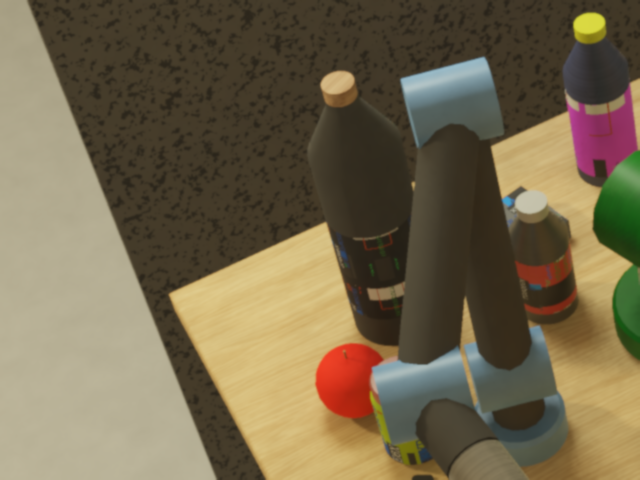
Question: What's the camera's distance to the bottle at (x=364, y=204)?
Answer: The bottle at (x=364, y=204) sits about 1.78 m away.

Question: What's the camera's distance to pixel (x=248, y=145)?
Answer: Pixel (x=248, y=145) sits about 2.21 m away.

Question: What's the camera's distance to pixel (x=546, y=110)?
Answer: Pixel (x=546, y=110) sits about 2.37 m away.

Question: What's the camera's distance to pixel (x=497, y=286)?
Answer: Pixel (x=497, y=286) sits about 1.67 m away.

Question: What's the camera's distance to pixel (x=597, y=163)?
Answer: Pixel (x=597, y=163) sits about 1.99 m away.

